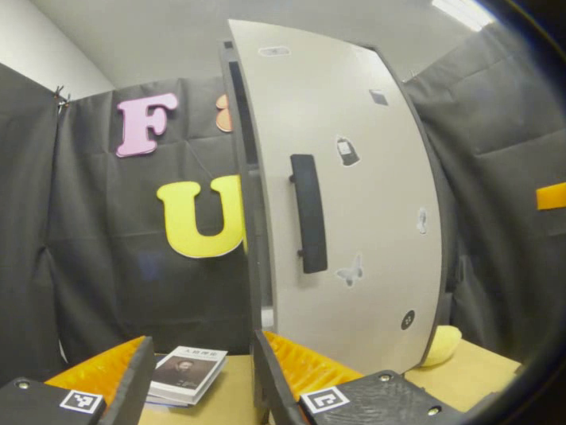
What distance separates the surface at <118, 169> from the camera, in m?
Depth: 0.865 meters.
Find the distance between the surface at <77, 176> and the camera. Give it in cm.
I'd estimate 79.5 centimeters.
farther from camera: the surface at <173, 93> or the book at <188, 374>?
The surface at <173, 93> is the more distant one.
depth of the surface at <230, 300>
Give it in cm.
Looks like 88.3 centimeters.
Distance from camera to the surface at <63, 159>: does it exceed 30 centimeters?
Yes.
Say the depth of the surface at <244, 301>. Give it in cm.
It's about 89.2 centimeters away.
